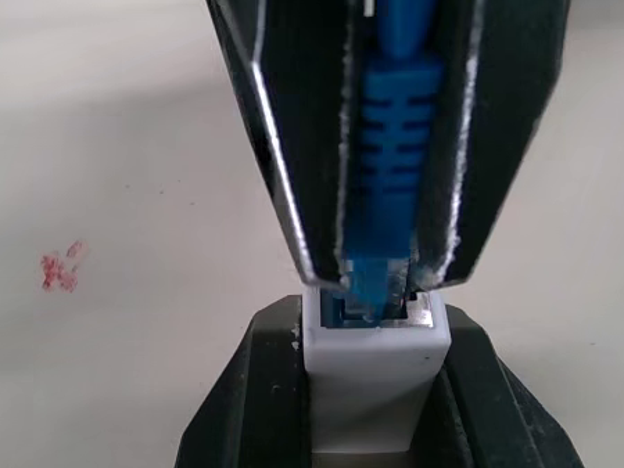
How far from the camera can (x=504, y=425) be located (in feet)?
0.21

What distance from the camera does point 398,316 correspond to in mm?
68

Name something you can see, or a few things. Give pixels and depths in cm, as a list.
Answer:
- ribbed blue plug (390, 135): 5.6 cm
- white coupler (372, 375): 7.1 cm

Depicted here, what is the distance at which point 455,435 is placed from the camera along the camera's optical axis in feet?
0.21

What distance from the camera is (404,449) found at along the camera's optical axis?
8.2 cm

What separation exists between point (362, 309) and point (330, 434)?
0.02 m

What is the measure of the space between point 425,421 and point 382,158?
0.128 feet

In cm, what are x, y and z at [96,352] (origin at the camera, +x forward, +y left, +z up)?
(10.4, 4.2, -2.3)

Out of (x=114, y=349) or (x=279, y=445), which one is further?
(x=114, y=349)

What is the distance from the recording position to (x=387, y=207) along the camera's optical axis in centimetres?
5.9

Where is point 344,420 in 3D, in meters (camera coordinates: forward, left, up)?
(0.077, -0.005, -0.027)

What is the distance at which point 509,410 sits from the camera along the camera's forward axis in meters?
0.07

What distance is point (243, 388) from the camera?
66mm

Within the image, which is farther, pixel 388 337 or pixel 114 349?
pixel 114 349

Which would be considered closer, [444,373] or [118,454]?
[444,373]

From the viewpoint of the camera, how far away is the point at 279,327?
0.08m
